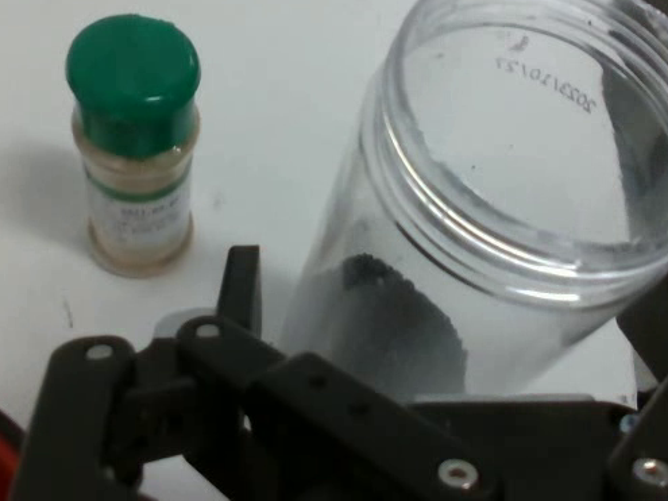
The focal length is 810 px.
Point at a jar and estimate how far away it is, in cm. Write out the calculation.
Location: (131, 62)
Endpoints: (77, 145), (195, 145)
Size in pixels = 195 - 77 = 118 px
True size ≈ 3.4 cm
Depth = focal length · true size / size in pixels = 810 · 3.4 / 118 = 23.3 cm
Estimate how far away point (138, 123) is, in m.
0.220
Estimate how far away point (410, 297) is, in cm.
15.4
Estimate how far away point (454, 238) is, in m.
0.136
